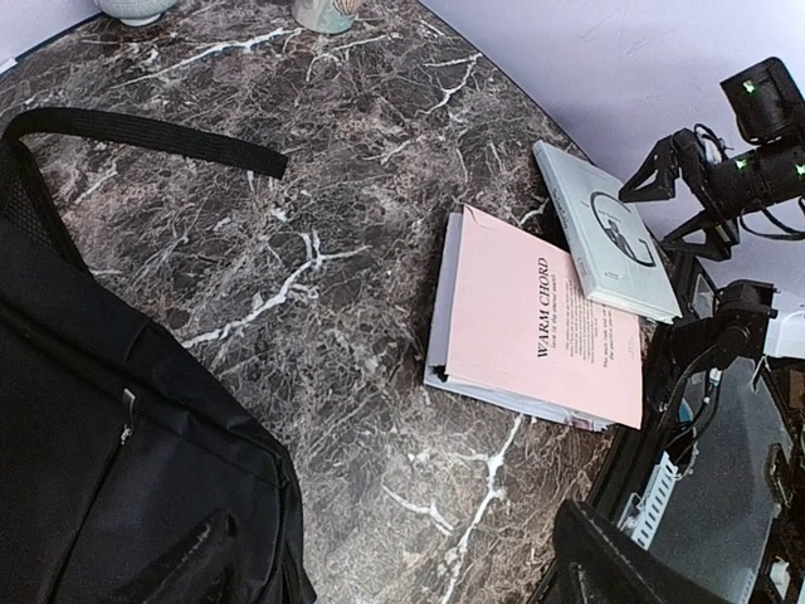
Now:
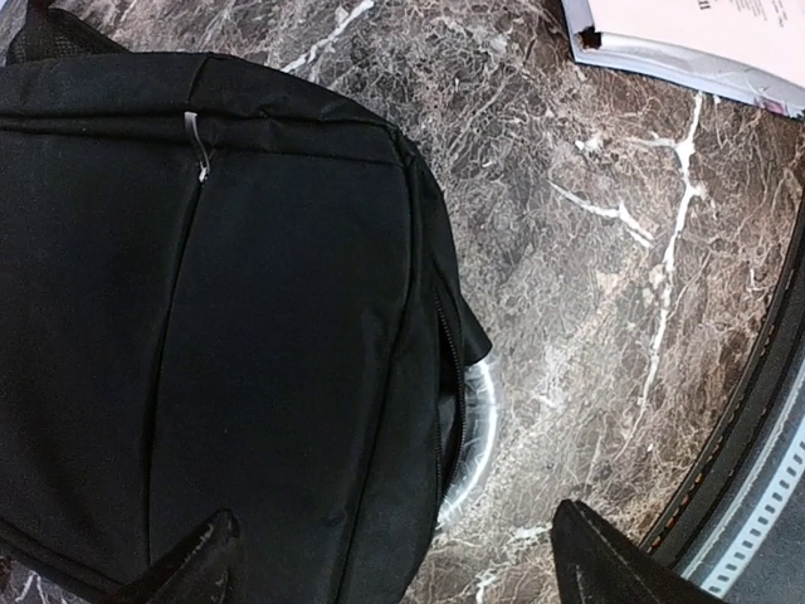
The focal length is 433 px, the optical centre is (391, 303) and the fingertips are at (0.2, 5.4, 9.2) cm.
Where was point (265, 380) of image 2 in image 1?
out of view
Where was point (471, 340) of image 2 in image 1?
[303, 596]
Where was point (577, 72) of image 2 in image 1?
[425, 397]
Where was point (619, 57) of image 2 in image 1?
[460, 387]
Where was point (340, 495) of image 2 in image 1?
out of view
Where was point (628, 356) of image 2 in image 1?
out of view
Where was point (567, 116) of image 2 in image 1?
[407, 433]
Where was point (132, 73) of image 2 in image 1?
[81, 303]
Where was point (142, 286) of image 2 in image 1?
[59, 504]
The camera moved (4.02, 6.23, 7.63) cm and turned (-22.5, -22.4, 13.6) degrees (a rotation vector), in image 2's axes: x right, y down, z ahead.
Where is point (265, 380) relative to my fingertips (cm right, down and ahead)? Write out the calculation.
Match in image 1: out of view, so can't triangulate
Estimated depth ≈ 17.5 cm
Right of the camera ≈ -5.3 cm
Down from the camera ≈ 3.2 cm
Offset = (right, down, depth) - fingertips = (-5.3, 3.2, 17.5) - (0.2, 5.4, 9.2) = (-5.5, -2.2, 8.3) cm
Is that point where the fingertips would close? no
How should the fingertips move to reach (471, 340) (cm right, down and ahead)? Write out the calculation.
Match in image 1: (303, 596)
Lens distortion: too large to triangulate
Estimated depth ≈ 20.0 cm
Right of the camera = (x - centre x) * depth / focal length = (471 - 391) * 20.0 / 433 = 3.7 cm
Down from the camera = (y - centre y) * depth / focal length = (340 - 303) * 20.0 / 433 = 1.7 cm
Offset = (right, down, depth) - fingertips = (3.7, 1.7, 20.0) - (0.2, 5.4, 9.2) = (3.5, -3.7, 10.8) cm
Is that point where the fingertips would close? no
